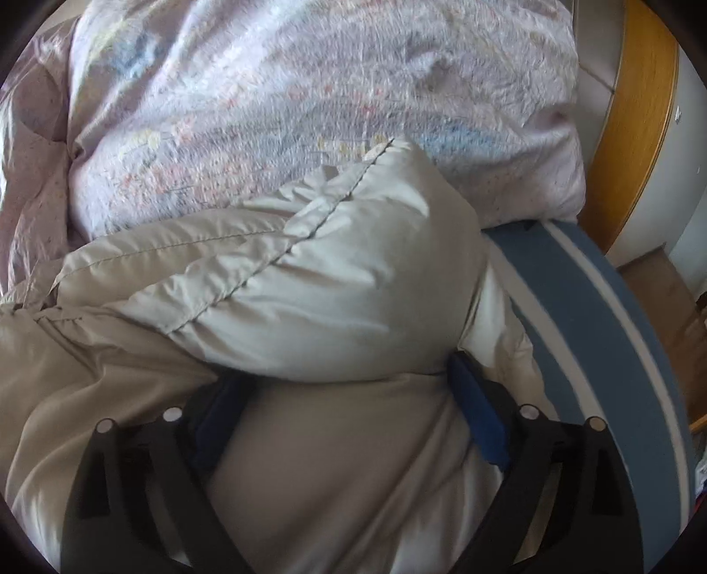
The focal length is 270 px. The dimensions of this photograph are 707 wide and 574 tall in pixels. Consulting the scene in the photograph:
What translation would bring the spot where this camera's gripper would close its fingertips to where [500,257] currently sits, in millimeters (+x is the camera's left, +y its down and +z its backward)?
(-133, -65, -88)

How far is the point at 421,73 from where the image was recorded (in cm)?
12.3

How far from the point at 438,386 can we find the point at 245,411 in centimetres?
8.4

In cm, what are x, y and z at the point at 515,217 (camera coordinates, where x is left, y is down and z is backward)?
(-16.5, -7.2, -23.2)

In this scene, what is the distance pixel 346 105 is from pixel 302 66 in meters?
0.035

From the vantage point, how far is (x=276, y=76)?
0.113m

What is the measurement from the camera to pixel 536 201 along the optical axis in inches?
8.80

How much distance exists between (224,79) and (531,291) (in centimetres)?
27.5

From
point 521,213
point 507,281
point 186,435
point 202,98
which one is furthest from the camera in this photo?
point 521,213

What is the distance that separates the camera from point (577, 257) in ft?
0.743

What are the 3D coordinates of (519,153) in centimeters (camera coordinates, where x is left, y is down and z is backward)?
(-13.5, -10.9, -16.9)

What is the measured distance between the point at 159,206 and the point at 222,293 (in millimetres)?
112

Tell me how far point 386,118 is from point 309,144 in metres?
0.048

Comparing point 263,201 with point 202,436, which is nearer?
point 202,436

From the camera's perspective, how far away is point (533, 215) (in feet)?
0.778

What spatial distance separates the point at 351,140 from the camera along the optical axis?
0.471 ft

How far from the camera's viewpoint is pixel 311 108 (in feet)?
0.412

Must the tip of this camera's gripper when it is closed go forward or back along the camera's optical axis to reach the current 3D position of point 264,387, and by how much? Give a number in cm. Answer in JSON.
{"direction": "back", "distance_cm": 2.6}

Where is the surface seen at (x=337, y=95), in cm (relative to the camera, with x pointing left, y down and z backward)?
(0.8, -10.6, -12.2)

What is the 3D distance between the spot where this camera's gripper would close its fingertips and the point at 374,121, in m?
0.134

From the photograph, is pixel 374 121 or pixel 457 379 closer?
pixel 457 379

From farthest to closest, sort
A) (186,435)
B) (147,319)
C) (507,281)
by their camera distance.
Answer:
(507,281) > (147,319) > (186,435)

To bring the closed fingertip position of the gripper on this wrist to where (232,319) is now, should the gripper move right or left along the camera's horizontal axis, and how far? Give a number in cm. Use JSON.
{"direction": "left", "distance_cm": 4.4}

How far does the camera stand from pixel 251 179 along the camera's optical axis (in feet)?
0.488

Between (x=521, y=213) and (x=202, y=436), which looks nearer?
(x=202, y=436)

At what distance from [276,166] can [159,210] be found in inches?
3.46

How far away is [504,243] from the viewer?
0.754 ft
